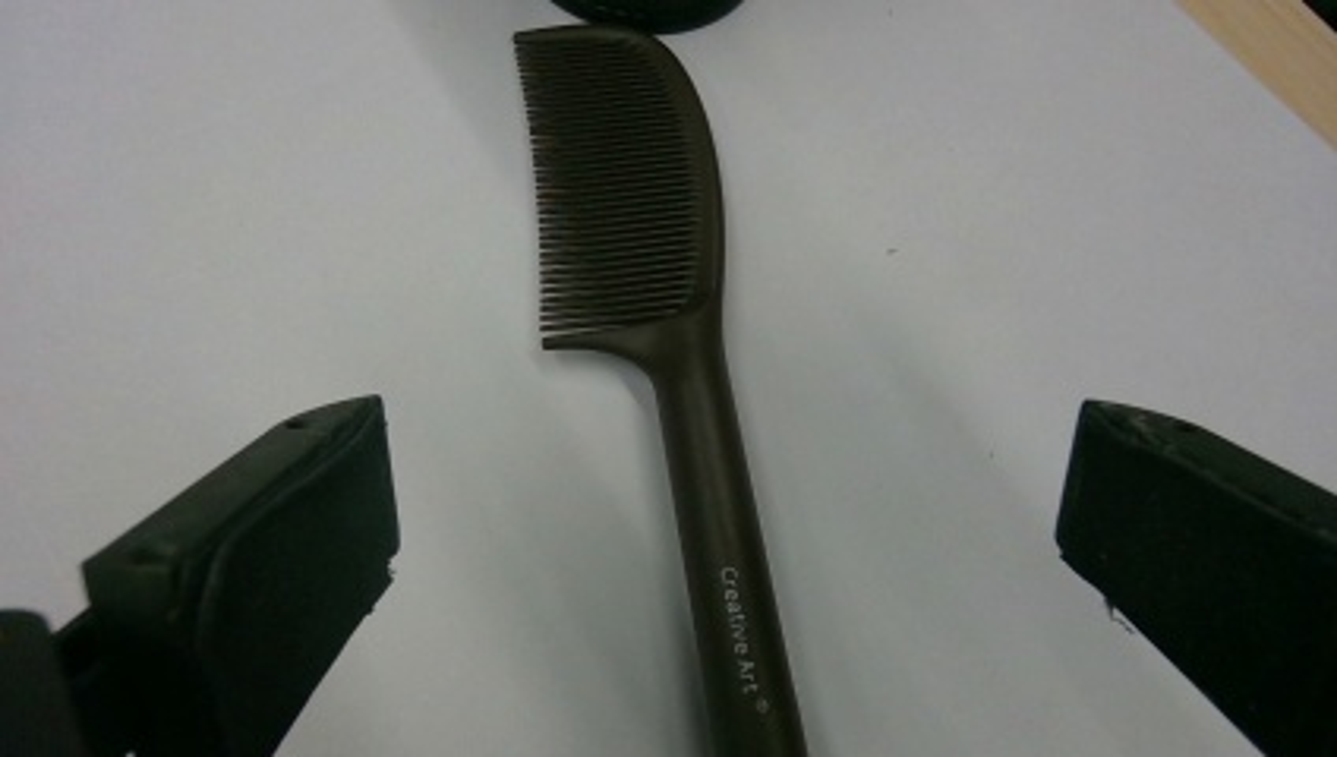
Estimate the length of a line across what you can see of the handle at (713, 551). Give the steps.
Real size: about 1.7 cm
Endpoints: (685, 557), (759, 544)
Size in pixels = sqrt((759 - 685)^2 + (557 - 544)^2) = 75 px
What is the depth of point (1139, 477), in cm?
7.7
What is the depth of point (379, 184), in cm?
18.6
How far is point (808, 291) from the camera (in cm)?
19.1
